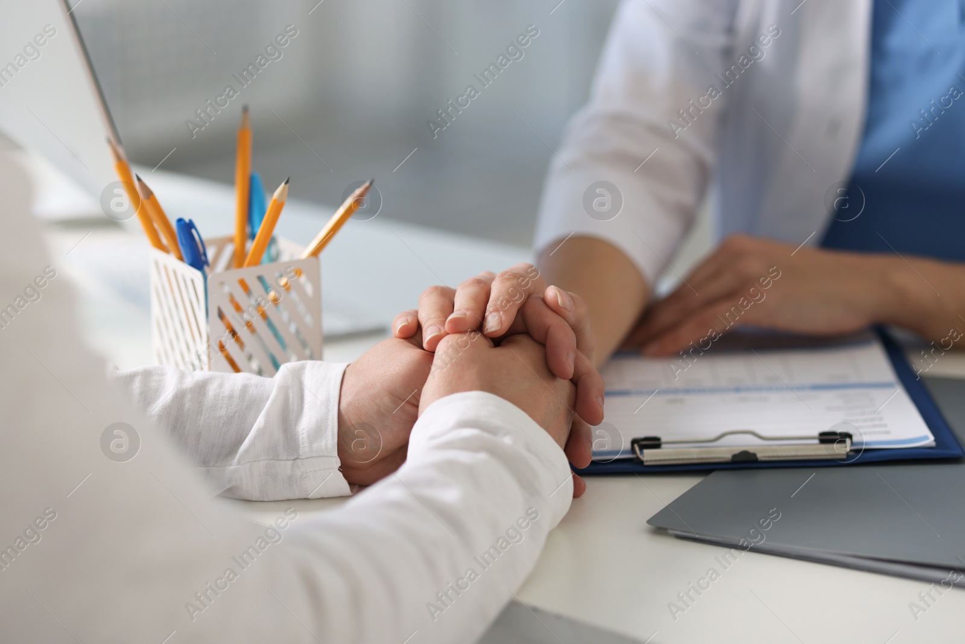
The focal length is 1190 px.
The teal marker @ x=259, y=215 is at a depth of 0.79 metres.
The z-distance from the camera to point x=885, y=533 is 0.62 metres.
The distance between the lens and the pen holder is 0.72 metres.
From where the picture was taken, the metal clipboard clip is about 0.70 metres away.
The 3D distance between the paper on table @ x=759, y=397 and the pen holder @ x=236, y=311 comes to 0.34 metres.
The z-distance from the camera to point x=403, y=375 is 0.68 metres.
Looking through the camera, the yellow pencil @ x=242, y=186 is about 0.77 metres away.
